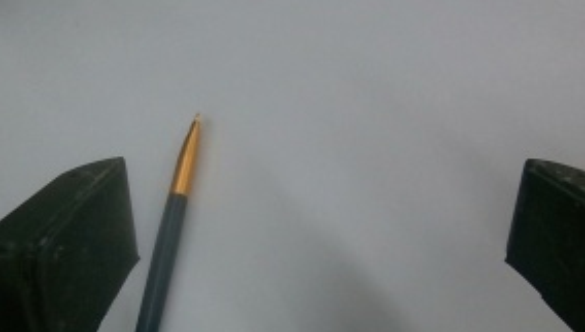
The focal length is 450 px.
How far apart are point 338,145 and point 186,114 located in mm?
67

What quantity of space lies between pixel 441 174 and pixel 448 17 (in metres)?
0.092

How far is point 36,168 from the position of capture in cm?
18.3

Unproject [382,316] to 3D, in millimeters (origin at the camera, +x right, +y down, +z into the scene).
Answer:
(29, 49, 142)

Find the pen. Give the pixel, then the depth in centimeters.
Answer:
[161, 279], 15.1 centimeters

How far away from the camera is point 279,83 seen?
20.2 cm

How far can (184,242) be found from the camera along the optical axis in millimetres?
161

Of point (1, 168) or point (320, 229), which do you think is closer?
point (320, 229)

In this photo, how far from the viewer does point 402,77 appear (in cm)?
20.0

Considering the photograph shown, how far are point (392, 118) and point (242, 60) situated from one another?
7.5cm

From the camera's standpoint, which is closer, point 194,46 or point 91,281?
point 91,281

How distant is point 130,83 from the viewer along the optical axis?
207mm

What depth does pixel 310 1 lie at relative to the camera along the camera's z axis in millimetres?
233

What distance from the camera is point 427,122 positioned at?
0.185 metres

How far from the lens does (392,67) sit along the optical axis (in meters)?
0.204

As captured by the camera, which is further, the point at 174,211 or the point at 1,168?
the point at 1,168

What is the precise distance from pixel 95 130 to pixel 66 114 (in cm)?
1.8

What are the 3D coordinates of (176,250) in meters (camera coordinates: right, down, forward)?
(-0.041, 0.030, 0.158)
